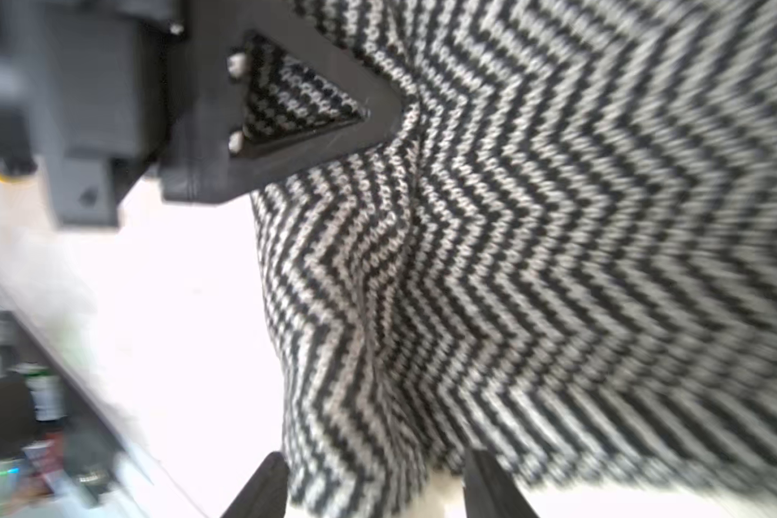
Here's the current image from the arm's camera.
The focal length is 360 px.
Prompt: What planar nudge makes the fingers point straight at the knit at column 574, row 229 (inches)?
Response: Right: 2.7 in, up: 1.4 in.

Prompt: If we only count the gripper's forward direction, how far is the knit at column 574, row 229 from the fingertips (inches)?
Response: 2.2 in.

